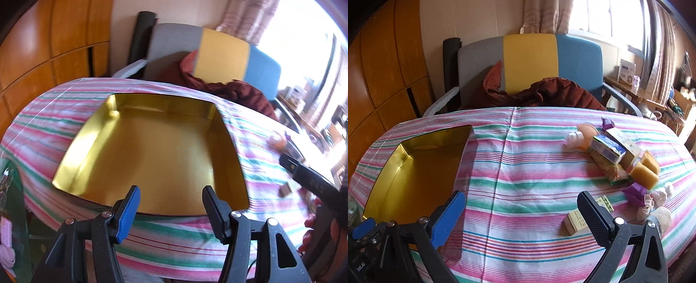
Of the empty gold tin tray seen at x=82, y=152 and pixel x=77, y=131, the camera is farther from pixel x=77, y=131.
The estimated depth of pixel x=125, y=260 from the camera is 0.126m.
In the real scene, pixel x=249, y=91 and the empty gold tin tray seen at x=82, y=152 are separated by 0.765m, point to point.
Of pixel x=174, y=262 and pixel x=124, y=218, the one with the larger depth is pixel x=174, y=262.
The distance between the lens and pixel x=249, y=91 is 0.574m.
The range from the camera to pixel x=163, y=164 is 0.237m.
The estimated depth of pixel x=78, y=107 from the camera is 0.332m.
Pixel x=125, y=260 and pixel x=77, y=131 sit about 0.291m from each other.
